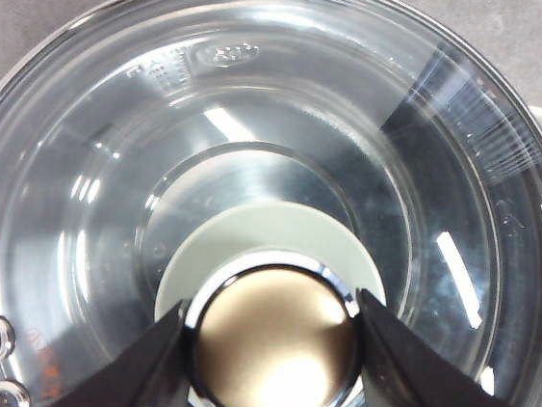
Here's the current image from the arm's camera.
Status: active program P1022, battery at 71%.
Find the distance between the lid knob located at (276, 344) and the camera. A rough figure will do. Spell it out. Eleven centimetres
Looking from the camera, how much further away is the point at (291, 122) than the point at (14, 248)? A rough figure will do. Spell it out. Seven centimetres
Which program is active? The active program is P1022.
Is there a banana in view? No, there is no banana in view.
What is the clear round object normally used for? It is normally used as a lid to cover a pot or pan while cooking.
Estimate depth: the point at (210, 215). A rough figure will do. Spell it out. Twenty-eight centimetres
please estimate depth for the point at (128, 285)
A rough figure will do. Spell it out. Twenty-seven centimetres
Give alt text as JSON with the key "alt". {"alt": "Close-up from above of a clear round lid with a shiny gold-toned knob between dark gripper fingers"}
